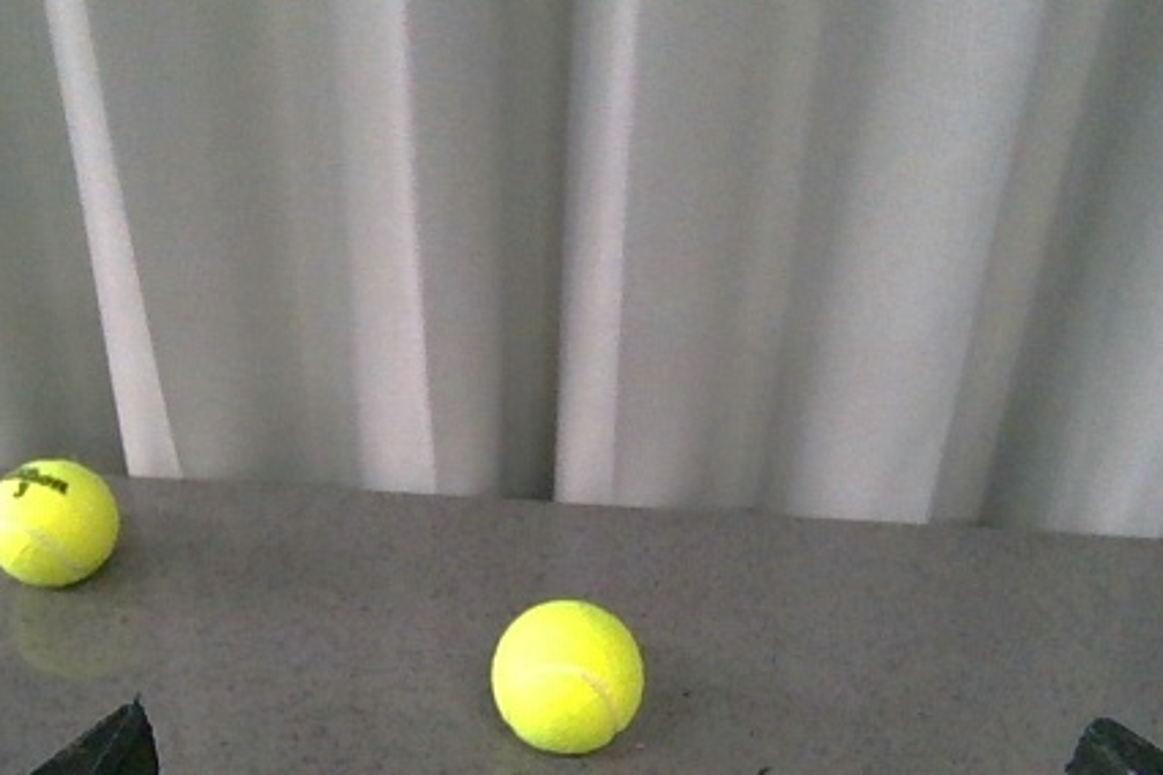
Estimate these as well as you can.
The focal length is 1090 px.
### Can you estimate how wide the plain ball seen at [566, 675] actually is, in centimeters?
6.7 cm.

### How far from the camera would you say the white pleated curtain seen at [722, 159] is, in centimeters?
58.7 cm.

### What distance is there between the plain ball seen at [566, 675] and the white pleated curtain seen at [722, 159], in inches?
11.8 in.

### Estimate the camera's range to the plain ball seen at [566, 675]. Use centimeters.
46.6 cm.

